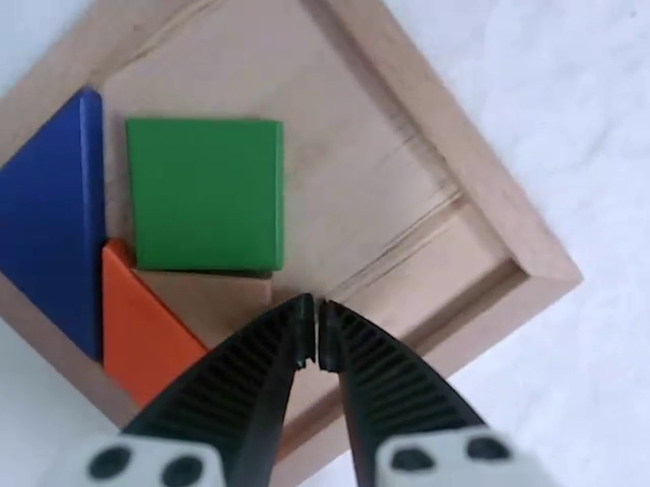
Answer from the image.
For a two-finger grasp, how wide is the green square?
0.036 m

